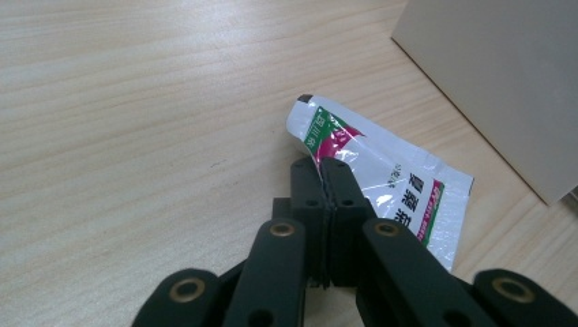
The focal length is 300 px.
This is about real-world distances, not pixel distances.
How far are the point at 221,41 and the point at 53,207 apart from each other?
10.9 cm

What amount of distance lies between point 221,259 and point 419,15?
16.1 centimetres

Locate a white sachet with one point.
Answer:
[382, 175]

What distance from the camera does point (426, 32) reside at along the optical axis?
0.16 metres

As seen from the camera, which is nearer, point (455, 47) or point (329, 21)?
point (455, 47)

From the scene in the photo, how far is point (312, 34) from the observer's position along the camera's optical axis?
6.93 inches

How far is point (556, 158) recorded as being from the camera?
0.13 metres

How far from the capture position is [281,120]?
0.14 metres

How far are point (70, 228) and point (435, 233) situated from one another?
0.13 metres

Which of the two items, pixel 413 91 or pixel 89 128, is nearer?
pixel 89 128

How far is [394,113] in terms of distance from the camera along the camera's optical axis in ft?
0.51

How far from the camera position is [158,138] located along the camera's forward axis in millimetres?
123

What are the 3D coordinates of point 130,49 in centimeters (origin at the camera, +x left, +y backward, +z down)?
(7.8, -14.4, -5.6)

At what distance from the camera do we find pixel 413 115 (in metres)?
0.16

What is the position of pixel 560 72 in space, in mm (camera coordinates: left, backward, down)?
(-108, -117, -36)

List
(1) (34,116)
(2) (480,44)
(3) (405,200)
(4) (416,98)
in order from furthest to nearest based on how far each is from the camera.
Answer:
1. (4) (416,98)
2. (2) (480,44)
3. (1) (34,116)
4. (3) (405,200)

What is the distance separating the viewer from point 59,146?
0.11m

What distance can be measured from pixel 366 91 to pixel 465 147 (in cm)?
5.8
